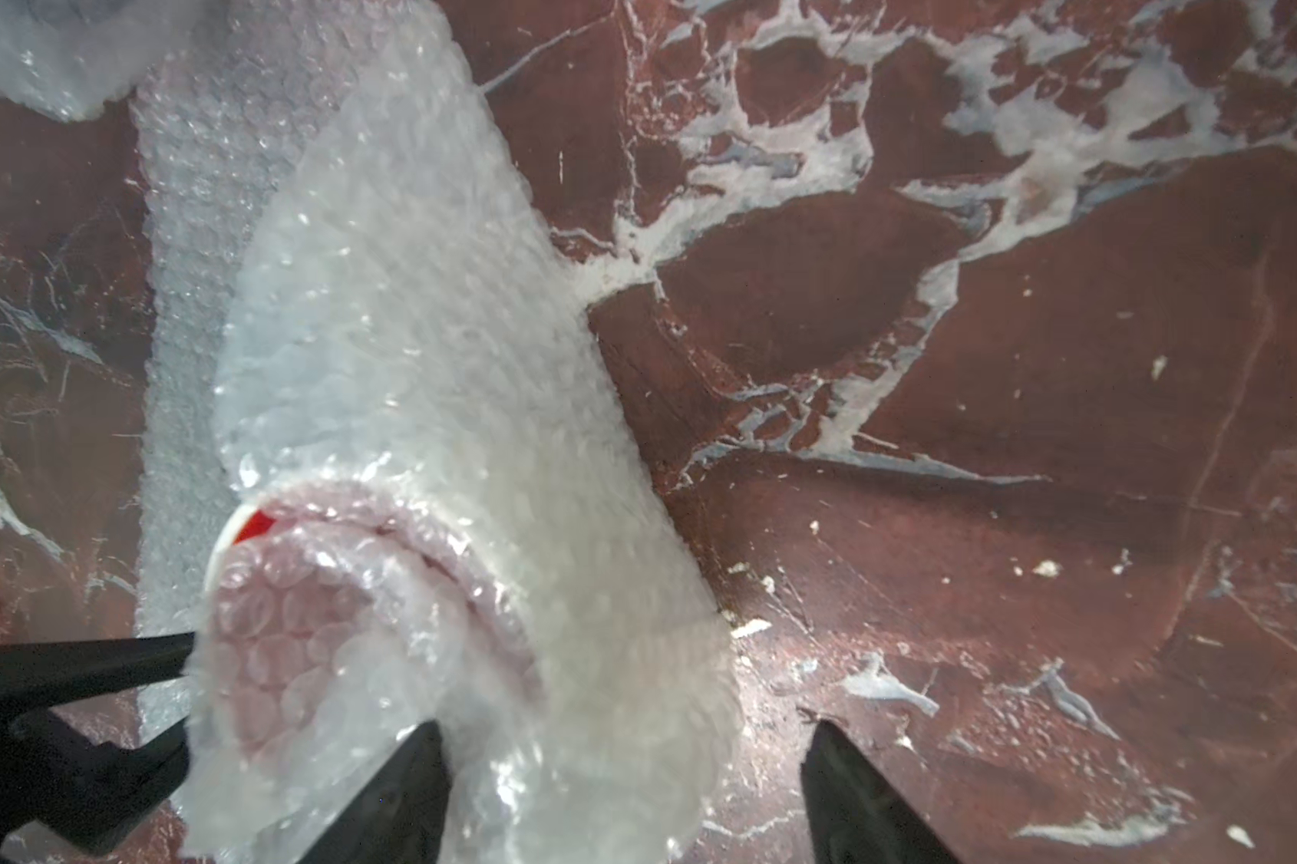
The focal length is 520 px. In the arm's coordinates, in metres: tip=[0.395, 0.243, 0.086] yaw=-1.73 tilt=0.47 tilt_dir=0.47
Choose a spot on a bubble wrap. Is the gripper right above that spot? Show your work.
Bubble wrap: pixel (61, 55)
Going straight down, the gripper lands at: (687, 615)
Gap right in the image ~ -0.182 m
Gap up in the image ~ 0.153 m
Image right, in the arm's axes = (cos(yaw), sin(yaw)) = (cos(-1.73), sin(-1.73)) = (-0.159, -0.987)
Image up, in the arm's axes = (-sin(yaw), cos(yaw)) = (0.987, -0.159)
Move = gap right * image right + gap up * image up = -0.182 * (-0.159, -0.987) + 0.153 * (0.987, -0.159) = (0.180, 0.155) m
Goal = tip + move = (0.395, 0.243) + (0.180, 0.155) = (0.575, 0.398) m
Distance to move = sqrt(0.180**2 + 0.155**2) = 0.238 m
Lined up (within 0.02 m)? 0.238 >= 0.02, so no
